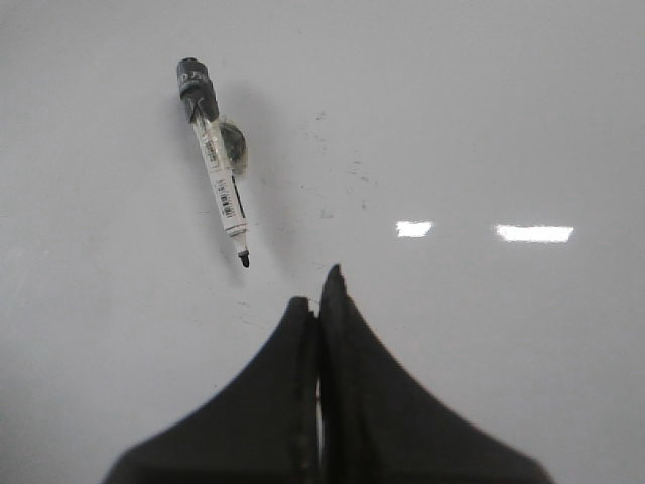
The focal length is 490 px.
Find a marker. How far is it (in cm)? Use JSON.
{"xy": [196, 85], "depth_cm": 31.3}
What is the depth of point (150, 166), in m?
0.34
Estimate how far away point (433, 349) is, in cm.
31.7
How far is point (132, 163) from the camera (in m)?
0.34
